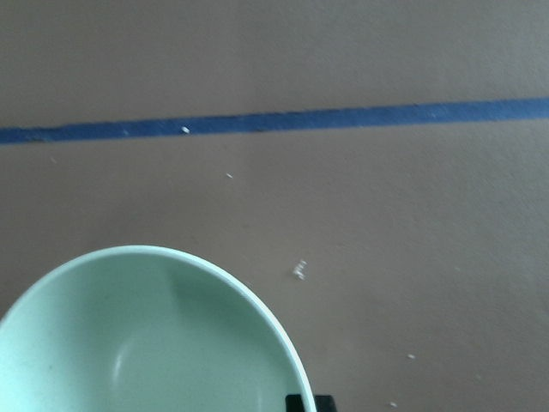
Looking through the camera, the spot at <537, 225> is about 185 millimeters away.
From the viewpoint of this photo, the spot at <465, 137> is 193 millimeters away.
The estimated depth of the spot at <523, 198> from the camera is 187 millimeters.
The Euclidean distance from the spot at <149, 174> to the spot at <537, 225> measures 195 millimeters.
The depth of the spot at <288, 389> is 186 millimeters.
